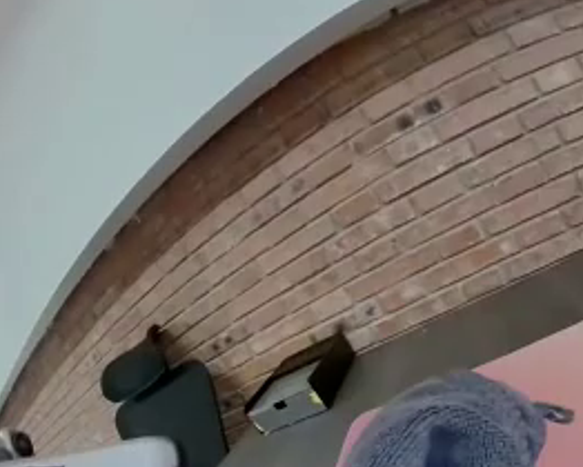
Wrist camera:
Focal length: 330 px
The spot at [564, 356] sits 31.8 centimeters from the camera.
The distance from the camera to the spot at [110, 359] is 129.2 centimeters.
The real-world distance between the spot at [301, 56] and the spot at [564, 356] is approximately 76.5 centimeters.
